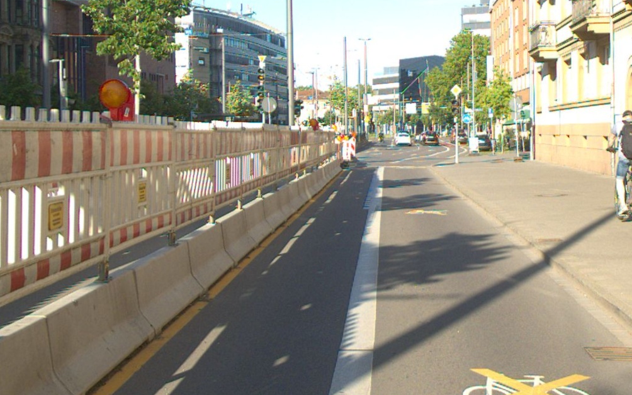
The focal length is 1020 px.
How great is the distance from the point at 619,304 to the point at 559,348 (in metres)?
1.81

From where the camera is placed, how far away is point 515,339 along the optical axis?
25.5 ft

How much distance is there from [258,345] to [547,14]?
127 ft

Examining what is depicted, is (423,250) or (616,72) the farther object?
(616,72)

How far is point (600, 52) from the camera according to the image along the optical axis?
32.7 meters

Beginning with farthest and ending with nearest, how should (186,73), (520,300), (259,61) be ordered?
(186,73) > (259,61) > (520,300)

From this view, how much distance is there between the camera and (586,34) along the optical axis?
1295 inches

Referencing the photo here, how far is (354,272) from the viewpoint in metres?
11.4

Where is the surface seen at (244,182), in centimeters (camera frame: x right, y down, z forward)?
(-95, -20, 1382)

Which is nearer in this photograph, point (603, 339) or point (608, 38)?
point (603, 339)

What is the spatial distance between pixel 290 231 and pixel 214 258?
5292mm

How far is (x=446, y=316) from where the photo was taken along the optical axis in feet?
29.0

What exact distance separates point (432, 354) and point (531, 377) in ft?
3.14

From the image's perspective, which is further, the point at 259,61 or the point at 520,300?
the point at 259,61

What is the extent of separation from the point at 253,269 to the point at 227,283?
44.6 inches

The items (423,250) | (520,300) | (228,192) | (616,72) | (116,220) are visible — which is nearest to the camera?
(116,220)

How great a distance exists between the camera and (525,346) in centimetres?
752

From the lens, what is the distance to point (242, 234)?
13.0 meters

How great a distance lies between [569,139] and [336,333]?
3309 cm

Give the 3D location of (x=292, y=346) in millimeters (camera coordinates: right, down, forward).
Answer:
(-168, 1042, 7577)

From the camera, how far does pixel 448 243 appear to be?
14284mm

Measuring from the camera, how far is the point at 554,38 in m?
43.4

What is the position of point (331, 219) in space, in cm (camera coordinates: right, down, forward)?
(28, 38, 1818)
